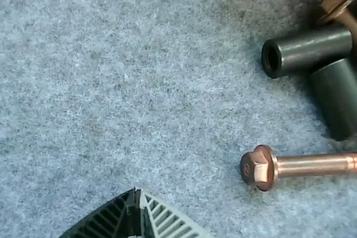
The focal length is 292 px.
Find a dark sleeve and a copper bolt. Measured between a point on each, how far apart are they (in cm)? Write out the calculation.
Dark sleeve: pixel (338, 96), depth ≈ 12.6 cm
Copper bolt: pixel (297, 167), depth ≈ 12.2 cm
Offset across the image ≈ 3.6 cm
Depth offset = 12.6 − 12.2 = 0.4 cm
Straight-line distance = √(offset across the image² + depth offset²) = √(3.6² + 0.4²) = 3.6 cm
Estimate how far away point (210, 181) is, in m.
0.135
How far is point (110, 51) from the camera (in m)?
0.138
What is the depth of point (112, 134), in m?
0.135
